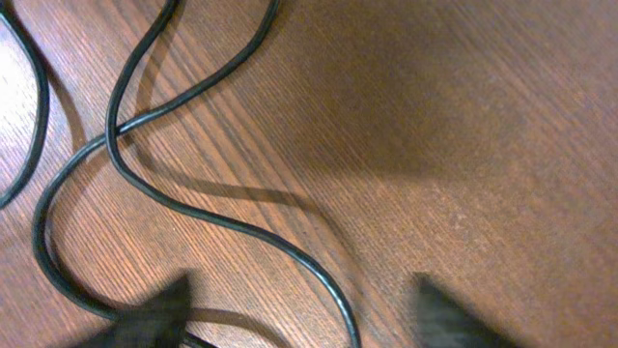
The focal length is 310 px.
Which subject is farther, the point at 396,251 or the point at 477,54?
the point at 477,54

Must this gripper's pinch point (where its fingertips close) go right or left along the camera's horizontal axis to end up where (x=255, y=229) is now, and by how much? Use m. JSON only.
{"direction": "left", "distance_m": 0.028}

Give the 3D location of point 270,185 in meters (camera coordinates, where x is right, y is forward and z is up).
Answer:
(-0.021, 0.188, -0.007)

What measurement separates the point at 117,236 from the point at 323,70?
0.522 ft

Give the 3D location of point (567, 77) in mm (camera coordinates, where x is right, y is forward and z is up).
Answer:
(171, 203, 62)

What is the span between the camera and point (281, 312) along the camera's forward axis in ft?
0.581

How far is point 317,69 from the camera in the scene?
199mm

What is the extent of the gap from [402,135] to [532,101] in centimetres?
9.0

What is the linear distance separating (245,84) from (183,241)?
102 mm

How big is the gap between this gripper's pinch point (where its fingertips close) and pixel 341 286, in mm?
93

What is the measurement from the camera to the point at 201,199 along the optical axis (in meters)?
0.185

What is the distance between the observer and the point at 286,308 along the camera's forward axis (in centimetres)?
17.7

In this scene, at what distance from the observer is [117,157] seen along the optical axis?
0.589 feet

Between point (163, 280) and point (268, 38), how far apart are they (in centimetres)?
16.1

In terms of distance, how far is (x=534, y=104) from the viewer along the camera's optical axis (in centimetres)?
20.0

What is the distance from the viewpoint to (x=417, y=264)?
0.600 ft

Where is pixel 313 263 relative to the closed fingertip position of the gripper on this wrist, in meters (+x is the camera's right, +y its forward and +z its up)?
(0.004, 0.081, -0.016)

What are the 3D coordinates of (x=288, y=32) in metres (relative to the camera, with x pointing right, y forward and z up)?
(-0.012, 0.203, 0.091)

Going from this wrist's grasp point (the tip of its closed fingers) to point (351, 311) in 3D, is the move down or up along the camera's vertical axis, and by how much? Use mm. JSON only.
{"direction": "down", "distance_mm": 43}

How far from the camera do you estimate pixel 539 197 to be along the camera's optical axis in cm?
19.1

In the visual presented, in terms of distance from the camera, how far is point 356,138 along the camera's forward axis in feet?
0.634

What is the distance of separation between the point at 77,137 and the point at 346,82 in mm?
168

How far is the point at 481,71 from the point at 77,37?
0.261 meters
